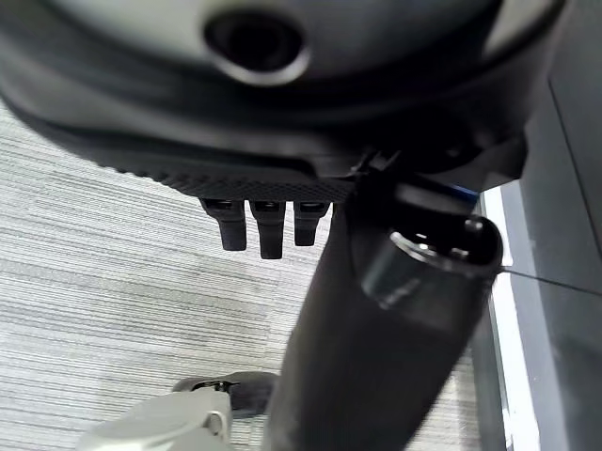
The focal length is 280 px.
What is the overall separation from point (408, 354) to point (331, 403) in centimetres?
3.8

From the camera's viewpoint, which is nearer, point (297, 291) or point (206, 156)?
point (206, 156)

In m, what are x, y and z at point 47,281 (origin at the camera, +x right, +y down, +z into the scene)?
(-0.478, 0.081, 0.508)

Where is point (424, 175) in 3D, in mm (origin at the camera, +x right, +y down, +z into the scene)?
(32, -18, 83)

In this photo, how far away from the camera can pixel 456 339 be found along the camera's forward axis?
8.6cm

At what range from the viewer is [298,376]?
0.378 ft

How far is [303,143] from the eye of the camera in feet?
0.230

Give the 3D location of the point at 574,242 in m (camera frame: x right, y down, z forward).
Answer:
(0.576, 0.015, 0.628)

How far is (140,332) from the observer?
0.521m

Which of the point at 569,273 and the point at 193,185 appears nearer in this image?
the point at 193,185

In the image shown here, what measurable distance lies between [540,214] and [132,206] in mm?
873

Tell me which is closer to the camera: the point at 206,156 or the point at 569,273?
the point at 206,156

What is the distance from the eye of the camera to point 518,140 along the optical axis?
7.5cm

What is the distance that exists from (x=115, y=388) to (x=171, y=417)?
37.0 cm

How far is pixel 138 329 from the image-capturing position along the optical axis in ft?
1.713

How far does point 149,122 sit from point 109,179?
658 mm

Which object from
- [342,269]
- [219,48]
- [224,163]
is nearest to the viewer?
[219,48]

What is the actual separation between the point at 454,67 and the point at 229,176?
5.9cm

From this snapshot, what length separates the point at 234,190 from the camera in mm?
90

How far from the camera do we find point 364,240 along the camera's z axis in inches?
3.50

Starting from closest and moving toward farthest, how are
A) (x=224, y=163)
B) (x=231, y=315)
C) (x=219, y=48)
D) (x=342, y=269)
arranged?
(x=219, y=48) < (x=224, y=163) < (x=342, y=269) < (x=231, y=315)

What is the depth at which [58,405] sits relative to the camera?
18.13 inches
